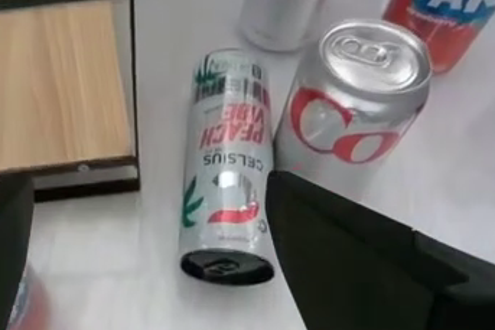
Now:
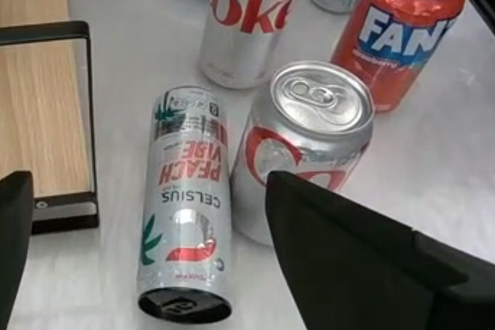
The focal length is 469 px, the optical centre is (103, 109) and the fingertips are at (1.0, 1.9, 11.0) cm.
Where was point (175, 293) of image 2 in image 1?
[217, 254]
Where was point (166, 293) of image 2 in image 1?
[208, 254]
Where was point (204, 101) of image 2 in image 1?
[246, 64]
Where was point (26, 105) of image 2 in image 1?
[66, 70]
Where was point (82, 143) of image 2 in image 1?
[123, 107]
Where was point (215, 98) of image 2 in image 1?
[258, 61]
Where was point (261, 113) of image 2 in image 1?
[309, 73]
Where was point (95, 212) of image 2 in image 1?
[137, 175]
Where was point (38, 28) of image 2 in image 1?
out of view
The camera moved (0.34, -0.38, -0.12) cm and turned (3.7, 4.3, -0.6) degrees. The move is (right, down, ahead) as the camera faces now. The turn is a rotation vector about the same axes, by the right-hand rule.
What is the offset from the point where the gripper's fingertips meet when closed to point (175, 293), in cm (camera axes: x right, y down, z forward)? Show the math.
In image 1: (217, 254)
Lens distortion: small
Corrected for the turn = (217, 254) rotated by (-3.7, -4.3, 0.6) degrees = (181, 286)
Disparity in y = 286 - 293 = -7 px, too small to triangulate
Depth ~ 25.2 cm
Right of the camera = (x - centre x) * depth / focal length = (175 - 103) * 25.2 / 469 = 3.9 cm
Down from the camera = (y - centre y) * depth / focal length = (293 - 109) * 25.2 / 469 = 9.9 cm
Offset = (right, down, depth) - fingertips = (3.9, 9.9, 25.2) - (1.0, 1.9, 11.0) = (2.9, 8.0, 14.2) cm
Is that point where the fingertips would close? no
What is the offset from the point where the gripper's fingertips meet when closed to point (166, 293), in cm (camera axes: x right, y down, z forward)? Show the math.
In image 1: (208, 254)
Lens distortion: small
Corrected for the turn = (208, 254) rotated by (-3.7, -4.3, 0.6) degrees = (172, 287)
Disparity in x = 172 - 166 = 6 px, too small to triangulate
Depth ~ 25.5 cm
Right of the camera = (x - centre x) * depth / focal length = (166 - 103) * 25.5 / 469 = 3.4 cm
Down from the camera = (y - centre y) * depth / focal length = (293 - 109) * 25.5 / 469 = 10.0 cm
Offset = (right, down, depth) - fingertips = (3.4, 10.0, 25.5) - (1.0, 1.9, 11.0) = (2.4, 8.1, 14.5) cm
Is that point where the fingertips would close? no
